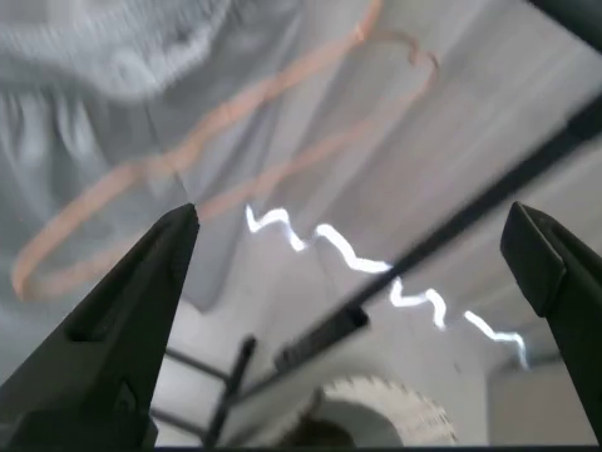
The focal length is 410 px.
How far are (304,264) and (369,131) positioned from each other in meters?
0.554

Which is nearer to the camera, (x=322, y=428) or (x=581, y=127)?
(x=581, y=127)

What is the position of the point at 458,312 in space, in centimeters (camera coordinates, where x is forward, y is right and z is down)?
(150.8, 60.4, 32.8)

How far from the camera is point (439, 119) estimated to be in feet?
3.034

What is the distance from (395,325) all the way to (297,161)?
0.693 m

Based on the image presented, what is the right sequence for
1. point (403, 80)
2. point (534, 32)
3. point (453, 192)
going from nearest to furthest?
point (534, 32) < point (403, 80) < point (453, 192)

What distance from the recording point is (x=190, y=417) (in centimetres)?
102.9

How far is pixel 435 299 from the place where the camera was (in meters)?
1.508

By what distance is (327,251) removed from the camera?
145.6 centimetres

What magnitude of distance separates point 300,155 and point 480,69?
1.687 feet

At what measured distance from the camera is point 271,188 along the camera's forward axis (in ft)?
4.236

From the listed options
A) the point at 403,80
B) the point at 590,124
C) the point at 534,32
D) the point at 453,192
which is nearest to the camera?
the point at 590,124

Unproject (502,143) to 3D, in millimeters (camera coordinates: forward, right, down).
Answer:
(922, 476, -194)

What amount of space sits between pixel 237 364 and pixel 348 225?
0.552m

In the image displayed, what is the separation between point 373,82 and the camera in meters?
0.905

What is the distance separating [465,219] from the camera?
0.321m

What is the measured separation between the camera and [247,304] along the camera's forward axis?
4.042 feet

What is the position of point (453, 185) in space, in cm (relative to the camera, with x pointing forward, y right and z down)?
(105.8, 41.0, -11.0)

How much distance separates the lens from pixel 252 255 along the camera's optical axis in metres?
1.325

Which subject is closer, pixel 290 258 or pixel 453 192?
pixel 453 192

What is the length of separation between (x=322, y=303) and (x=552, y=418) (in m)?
0.790

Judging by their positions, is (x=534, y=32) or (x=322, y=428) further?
(x=322, y=428)

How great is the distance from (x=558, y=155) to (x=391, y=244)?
1109 mm
